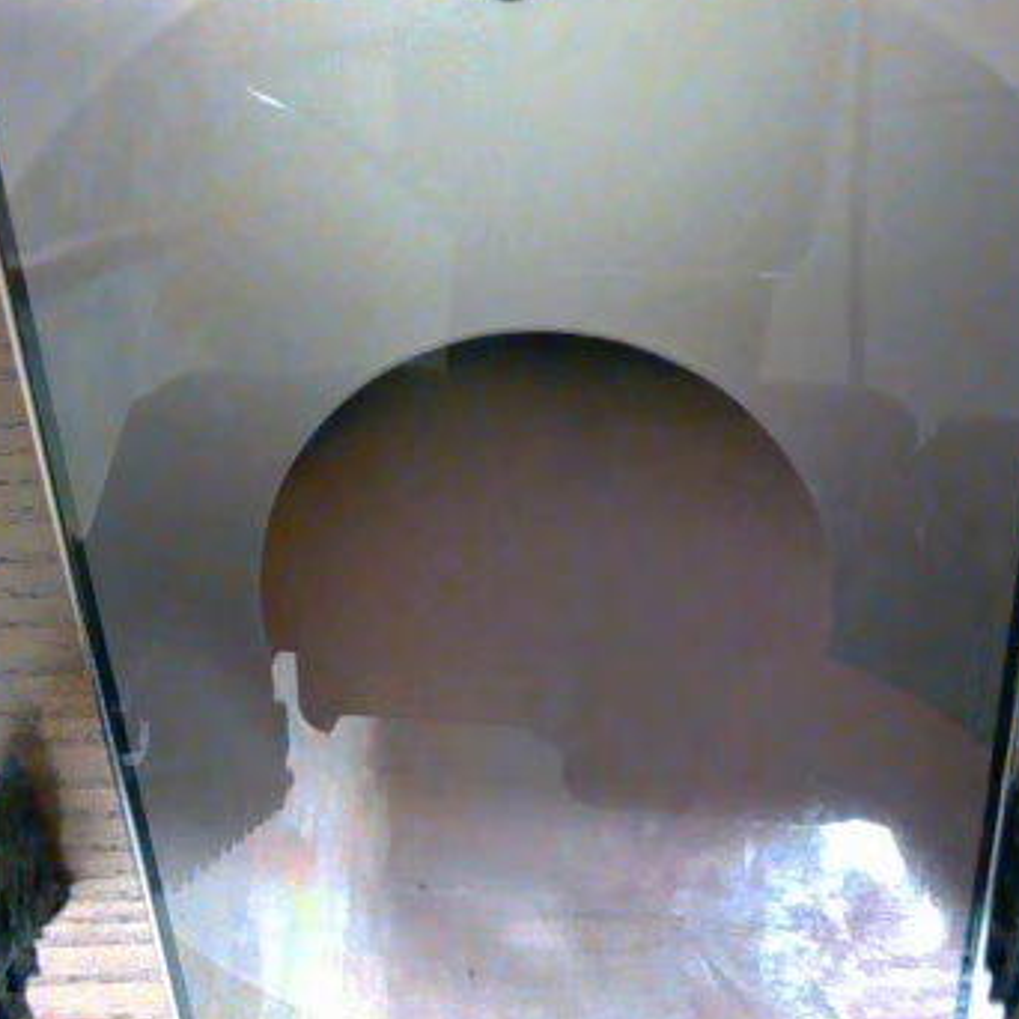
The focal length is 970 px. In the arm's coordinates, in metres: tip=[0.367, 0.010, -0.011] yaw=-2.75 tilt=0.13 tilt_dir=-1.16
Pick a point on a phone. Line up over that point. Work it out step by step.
Phone: pixel (543, 263)
Going straight down, the gripper lands at: (531, 835)
Error right in the image ≈ 0.000 m
Error up in the image ≈ 0.056 m
Image right, in the arm's axes = (cos(yaw), sin(yaw)) = (cos(-2.75), sin(-2.75)) = (-0.924, -0.382)
Image up, in the arm's axes = (-sin(yaw), cos(yaw)) = (0.382, -0.924)
Move = error right × image right + error up × image up = 0.000 × (-0.924, -0.382) + 0.056 × (0.382, -0.924) = (0.021, -0.052) m
Goal = tip + move = (0.367, 0.010) + (0.021, -0.052) = (0.388, -0.042) m
Distance to move = √(0.021² + (-0.052)²) = 0.056 m
Already lined up (within 0.02 m)? 0.056 ≥ 0.02, so no
